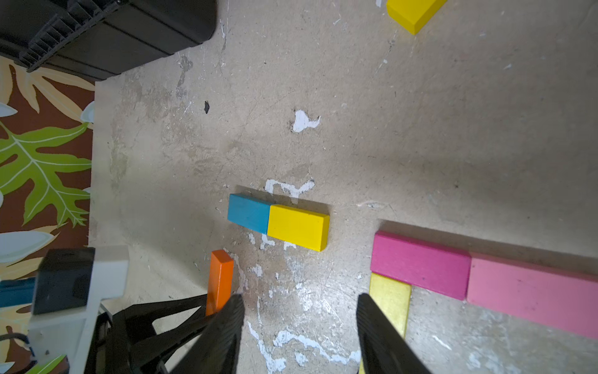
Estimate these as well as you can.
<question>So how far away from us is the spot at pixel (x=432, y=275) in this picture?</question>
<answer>approximately 14.6 cm</answer>
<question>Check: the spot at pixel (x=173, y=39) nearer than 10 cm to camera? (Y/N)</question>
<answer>N</answer>
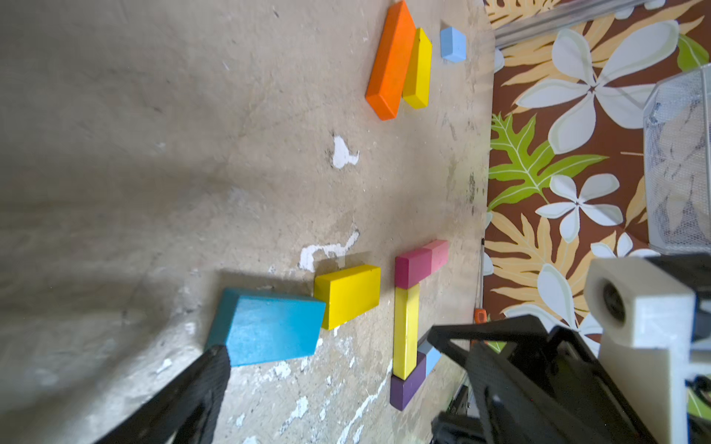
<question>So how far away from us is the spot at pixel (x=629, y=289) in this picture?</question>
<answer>approximately 10.8 cm</answer>
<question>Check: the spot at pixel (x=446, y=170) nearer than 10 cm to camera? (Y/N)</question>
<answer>N</answer>
